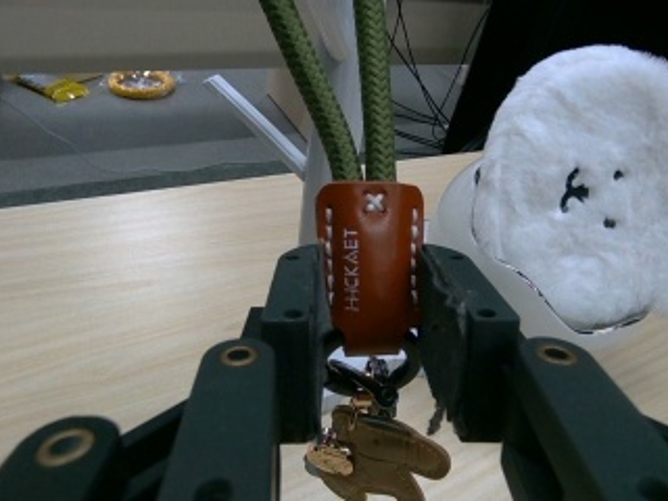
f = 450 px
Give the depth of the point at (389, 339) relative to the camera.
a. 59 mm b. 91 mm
b. 91 mm
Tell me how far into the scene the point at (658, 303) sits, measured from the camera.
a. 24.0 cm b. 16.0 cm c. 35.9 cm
a. 24.0 cm
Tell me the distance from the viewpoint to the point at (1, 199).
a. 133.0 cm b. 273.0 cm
a. 133.0 cm
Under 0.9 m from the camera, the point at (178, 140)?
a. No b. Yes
a. No
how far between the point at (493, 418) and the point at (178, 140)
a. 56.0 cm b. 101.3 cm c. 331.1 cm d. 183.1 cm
d. 183.1 cm
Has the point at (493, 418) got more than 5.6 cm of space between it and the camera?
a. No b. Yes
b. Yes
